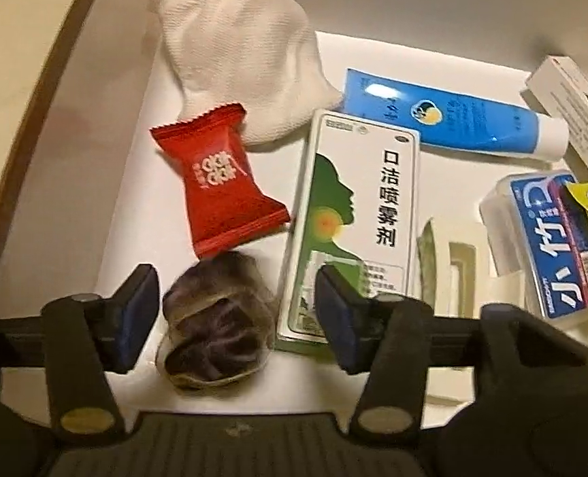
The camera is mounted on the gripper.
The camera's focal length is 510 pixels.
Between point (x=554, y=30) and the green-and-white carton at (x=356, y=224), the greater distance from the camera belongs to point (x=554, y=30).
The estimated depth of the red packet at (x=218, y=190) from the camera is 231 millimetres.
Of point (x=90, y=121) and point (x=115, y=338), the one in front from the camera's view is point (x=115, y=338).
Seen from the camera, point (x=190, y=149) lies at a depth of 233 millimetres.
